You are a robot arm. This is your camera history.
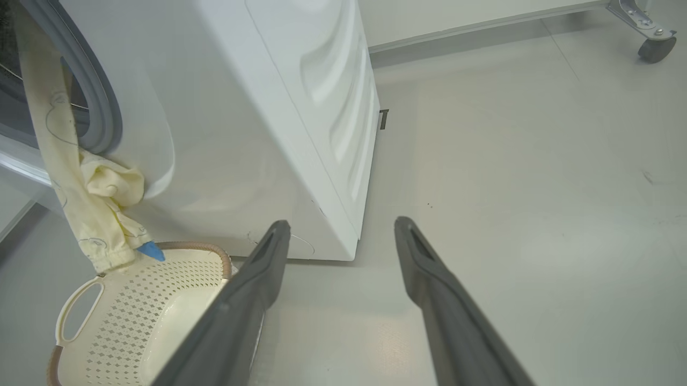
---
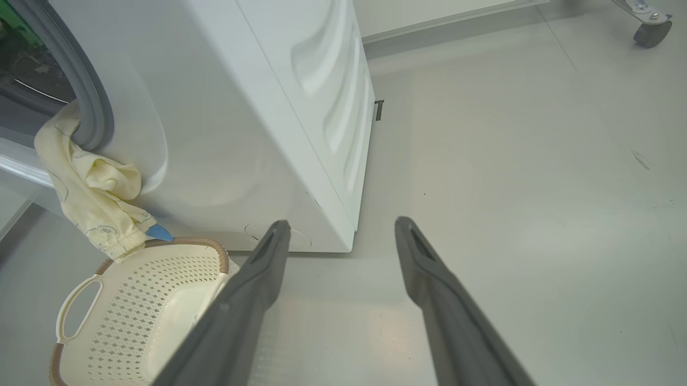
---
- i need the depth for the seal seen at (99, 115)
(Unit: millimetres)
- 269 millimetres
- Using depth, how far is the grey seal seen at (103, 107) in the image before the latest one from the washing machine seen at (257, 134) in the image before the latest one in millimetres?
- 176 millimetres
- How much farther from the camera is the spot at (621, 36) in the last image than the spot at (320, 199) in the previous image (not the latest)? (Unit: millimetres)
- 232 millimetres
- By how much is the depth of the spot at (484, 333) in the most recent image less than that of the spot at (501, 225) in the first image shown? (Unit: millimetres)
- 353 millimetres
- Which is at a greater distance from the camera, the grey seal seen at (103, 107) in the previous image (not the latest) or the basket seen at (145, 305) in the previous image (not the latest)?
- the basket
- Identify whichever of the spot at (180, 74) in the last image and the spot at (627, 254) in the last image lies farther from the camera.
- the spot at (627, 254) in the last image
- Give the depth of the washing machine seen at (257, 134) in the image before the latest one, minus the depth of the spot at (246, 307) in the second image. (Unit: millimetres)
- 157 millimetres
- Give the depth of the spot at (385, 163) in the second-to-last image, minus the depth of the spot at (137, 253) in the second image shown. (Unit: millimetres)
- 132 millimetres
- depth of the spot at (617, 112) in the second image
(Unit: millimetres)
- 446 millimetres
